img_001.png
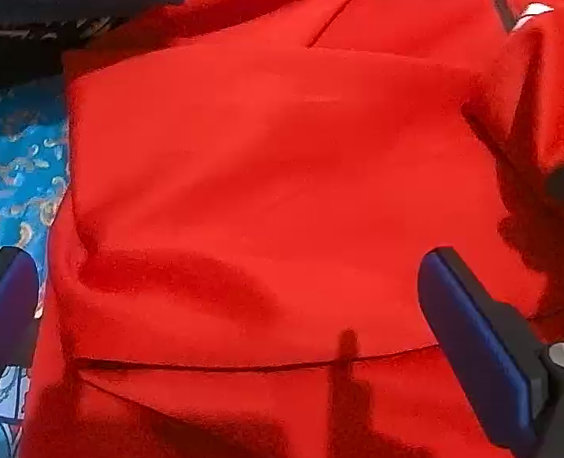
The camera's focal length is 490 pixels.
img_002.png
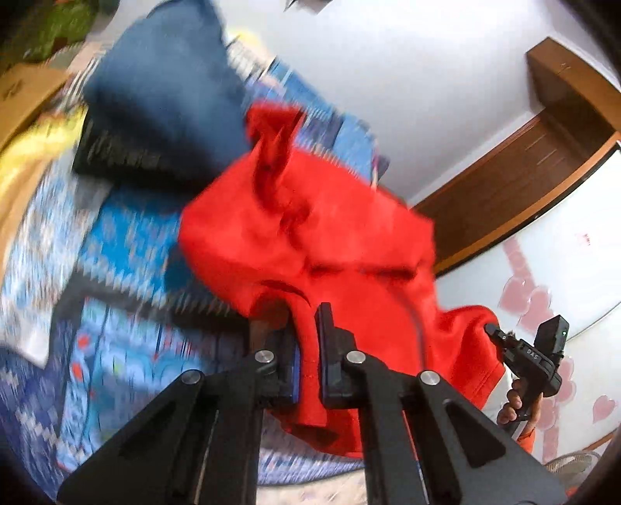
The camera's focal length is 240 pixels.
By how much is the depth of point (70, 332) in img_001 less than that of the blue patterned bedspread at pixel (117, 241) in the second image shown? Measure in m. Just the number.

0.027

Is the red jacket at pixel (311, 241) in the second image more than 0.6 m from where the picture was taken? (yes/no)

no

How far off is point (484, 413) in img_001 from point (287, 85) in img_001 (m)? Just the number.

0.199

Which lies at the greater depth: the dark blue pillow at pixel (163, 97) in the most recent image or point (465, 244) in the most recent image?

point (465, 244) in the most recent image

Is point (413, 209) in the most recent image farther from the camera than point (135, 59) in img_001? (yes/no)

yes

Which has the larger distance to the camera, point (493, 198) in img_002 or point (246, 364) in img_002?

point (493, 198) in img_002

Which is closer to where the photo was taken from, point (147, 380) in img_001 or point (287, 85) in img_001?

point (147, 380) in img_001

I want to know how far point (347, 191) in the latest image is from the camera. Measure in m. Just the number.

0.373

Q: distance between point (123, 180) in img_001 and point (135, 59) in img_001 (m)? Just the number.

0.077

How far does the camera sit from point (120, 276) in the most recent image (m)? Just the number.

0.195

